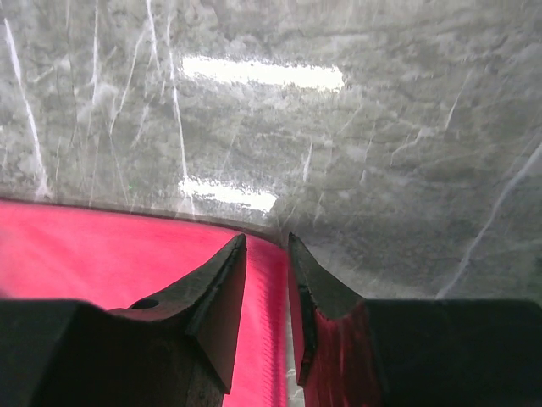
Q: What is the Euclidean distance between the surface at 474,257 and the surface at 332,290?
A: That's roughly 0.082 meters.
Q: Who is nearer to the camera, the surface at 395,204 or the surface at 392,25?
A: Closer: the surface at 392,25
Q: Based on this photo, what's the distance between the surface at 286,380 and the surface at 113,292?
A: Looks like 0.124 meters.
Q: In three-dimensional space, how far apart are the surface at 395,204 and the surface at 93,193?
A: 0.172 meters
Q: What distance is the surface at 332,290 from the camera at?
A: Around 0.085 meters.
Q: Give me the range from the camera to the surface at 113,292.
A: Roughly 0.216 meters from the viewpoint.
